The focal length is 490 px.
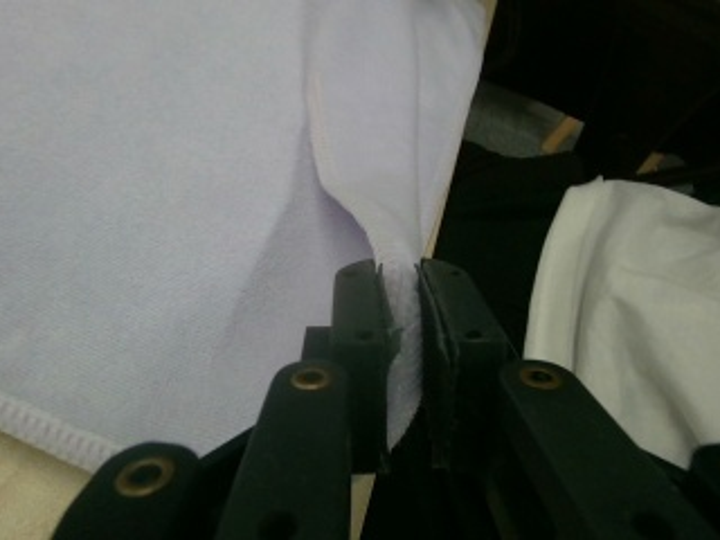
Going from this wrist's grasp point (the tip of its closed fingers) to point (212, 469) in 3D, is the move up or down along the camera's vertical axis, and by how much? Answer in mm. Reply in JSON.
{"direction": "down", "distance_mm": 18}

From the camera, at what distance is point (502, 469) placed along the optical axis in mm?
70

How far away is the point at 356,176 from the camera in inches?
7.41

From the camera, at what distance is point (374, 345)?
3.01 inches

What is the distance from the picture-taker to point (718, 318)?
24.2 cm

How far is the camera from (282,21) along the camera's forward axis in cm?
23.3

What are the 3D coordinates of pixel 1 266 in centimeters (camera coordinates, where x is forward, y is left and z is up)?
(12.4, 9.4, 0.1)

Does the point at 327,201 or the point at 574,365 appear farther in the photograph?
the point at 574,365

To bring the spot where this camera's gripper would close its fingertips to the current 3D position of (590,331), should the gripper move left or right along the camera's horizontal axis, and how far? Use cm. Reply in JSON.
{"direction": "right", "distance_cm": 10.4}

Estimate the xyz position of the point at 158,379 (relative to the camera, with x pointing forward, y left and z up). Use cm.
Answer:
(11.5, 4.8, -2.6)

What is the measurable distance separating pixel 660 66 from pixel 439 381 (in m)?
0.44

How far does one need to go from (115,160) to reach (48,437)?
0.10m

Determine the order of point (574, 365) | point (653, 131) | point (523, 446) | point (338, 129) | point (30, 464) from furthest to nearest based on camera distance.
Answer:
point (653, 131)
point (574, 365)
point (338, 129)
point (30, 464)
point (523, 446)

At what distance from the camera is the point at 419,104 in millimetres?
244

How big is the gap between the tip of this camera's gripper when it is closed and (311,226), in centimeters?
7.1

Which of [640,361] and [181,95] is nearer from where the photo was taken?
[181,95]

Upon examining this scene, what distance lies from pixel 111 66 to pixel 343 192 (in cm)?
10.9

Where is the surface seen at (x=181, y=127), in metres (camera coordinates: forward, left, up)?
(0.187, 0.069, 0.055)

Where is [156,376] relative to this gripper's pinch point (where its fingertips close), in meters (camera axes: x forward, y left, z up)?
(0.002, 0.057, -0.019)

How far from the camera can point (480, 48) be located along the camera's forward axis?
292 mm

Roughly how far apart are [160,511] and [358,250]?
5.14 inches

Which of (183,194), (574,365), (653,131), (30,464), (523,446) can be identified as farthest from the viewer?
(653,131)

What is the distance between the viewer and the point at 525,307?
27.2cm

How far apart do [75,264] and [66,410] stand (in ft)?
0.16

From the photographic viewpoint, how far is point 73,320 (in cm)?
12.0

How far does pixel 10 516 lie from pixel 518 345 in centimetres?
22.0

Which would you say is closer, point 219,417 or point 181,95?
point 219,417
